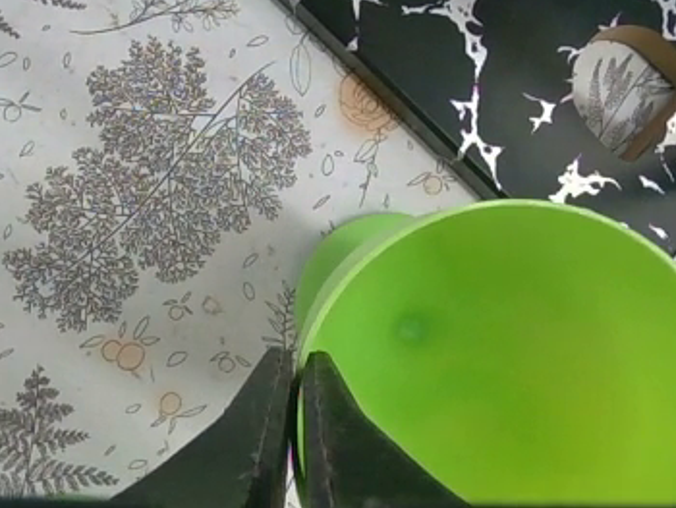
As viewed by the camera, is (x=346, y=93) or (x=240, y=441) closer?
(x=240, y=441)

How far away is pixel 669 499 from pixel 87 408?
0.697 feet

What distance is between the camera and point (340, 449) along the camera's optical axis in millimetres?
93

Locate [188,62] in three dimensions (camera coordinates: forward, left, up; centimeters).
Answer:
(29.8, 6.0, 7.6)

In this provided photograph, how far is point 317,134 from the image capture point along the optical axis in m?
0.305

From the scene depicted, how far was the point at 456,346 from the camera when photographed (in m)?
0.213

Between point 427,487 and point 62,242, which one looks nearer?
point 427,487

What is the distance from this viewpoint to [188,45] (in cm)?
29.8

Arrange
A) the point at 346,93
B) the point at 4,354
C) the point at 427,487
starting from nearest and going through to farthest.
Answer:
the point at 427,487 → the point at 4,354 → the point at 346,93

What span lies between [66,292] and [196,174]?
2.68 inches

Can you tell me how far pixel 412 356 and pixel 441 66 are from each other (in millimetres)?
129

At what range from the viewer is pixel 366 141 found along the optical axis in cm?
30.8

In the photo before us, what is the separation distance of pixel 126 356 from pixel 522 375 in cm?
15.9

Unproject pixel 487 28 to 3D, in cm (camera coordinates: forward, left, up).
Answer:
(29.8, -5.8, 8.8)

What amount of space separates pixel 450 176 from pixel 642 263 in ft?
0.540

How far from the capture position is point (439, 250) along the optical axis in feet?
0.640

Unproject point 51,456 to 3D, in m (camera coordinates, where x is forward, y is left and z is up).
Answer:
(0.283, 0.111, -0.078)

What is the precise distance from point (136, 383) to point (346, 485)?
22.4 centimetres

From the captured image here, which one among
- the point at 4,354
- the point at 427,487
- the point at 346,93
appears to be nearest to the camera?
the point at 427,487

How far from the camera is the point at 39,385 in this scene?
283mm

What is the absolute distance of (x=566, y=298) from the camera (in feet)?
0.590

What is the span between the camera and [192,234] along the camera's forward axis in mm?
295

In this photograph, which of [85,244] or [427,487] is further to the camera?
[85,244]
